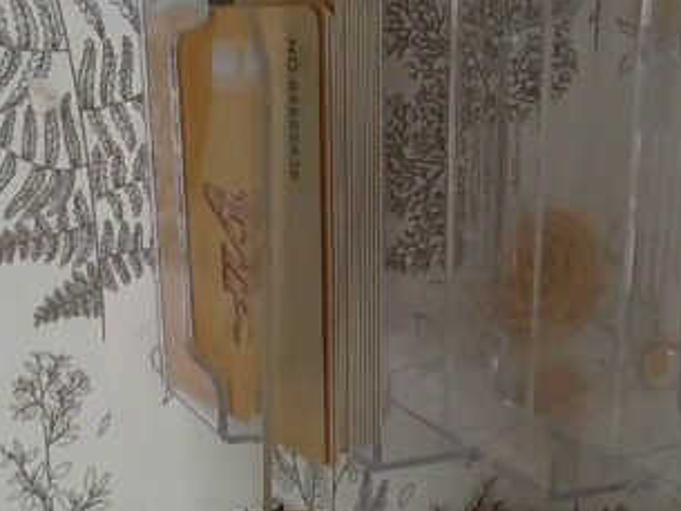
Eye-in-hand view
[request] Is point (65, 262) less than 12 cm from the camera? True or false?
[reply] false
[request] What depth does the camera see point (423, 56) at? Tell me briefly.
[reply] 21 cm from the camera.
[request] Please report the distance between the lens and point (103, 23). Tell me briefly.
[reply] Estimated at 18 cm.
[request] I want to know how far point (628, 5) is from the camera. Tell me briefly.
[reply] Estimated at 23 cm.
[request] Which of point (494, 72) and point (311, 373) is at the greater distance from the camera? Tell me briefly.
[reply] point (494, 72)
